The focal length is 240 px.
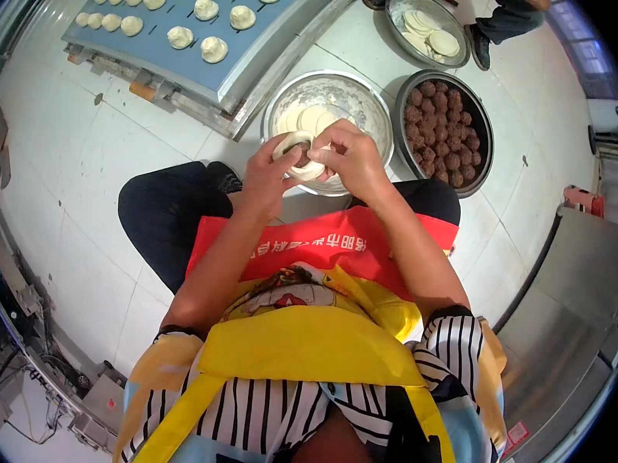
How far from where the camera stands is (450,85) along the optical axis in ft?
2.00

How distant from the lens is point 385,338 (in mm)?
251

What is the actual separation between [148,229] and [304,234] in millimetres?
291

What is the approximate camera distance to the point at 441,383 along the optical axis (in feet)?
0.58

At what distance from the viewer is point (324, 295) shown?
388 millimetres

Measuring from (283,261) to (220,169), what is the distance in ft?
1.39

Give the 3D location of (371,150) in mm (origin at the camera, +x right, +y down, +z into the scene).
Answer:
(79, -99, 274)

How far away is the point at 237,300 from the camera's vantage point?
413 mm

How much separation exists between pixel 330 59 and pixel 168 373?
927 mm

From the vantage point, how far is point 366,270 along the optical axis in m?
0.43

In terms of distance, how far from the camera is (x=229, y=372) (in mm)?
178

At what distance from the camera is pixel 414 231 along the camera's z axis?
291mm

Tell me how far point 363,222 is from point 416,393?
34.7 centimetres

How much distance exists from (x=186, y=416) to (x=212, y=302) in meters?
0.17

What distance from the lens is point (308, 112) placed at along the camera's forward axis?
66.6cm

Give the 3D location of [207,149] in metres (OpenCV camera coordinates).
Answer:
(-0.343, -0.282, 0.719)

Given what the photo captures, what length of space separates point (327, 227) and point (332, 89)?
0.49 metres

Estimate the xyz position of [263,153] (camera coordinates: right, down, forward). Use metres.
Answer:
(-0.062, -0.108, 0.311)
